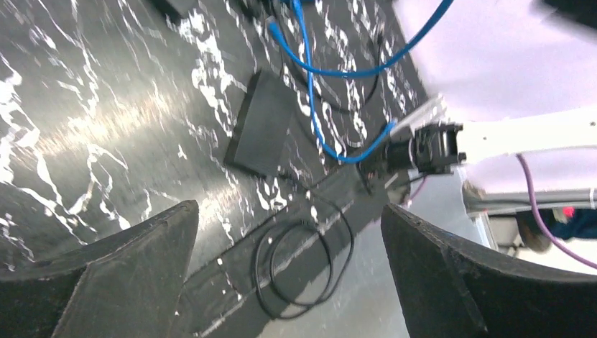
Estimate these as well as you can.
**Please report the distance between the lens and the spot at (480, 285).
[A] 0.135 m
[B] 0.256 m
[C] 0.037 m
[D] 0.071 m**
D

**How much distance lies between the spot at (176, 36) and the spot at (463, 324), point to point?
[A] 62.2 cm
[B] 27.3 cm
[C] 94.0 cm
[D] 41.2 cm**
D

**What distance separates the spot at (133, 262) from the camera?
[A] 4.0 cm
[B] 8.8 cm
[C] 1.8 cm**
B

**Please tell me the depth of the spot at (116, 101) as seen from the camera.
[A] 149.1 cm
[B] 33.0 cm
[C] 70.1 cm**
B

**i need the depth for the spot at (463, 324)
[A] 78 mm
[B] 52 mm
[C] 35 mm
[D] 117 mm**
A

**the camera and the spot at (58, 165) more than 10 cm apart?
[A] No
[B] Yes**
B

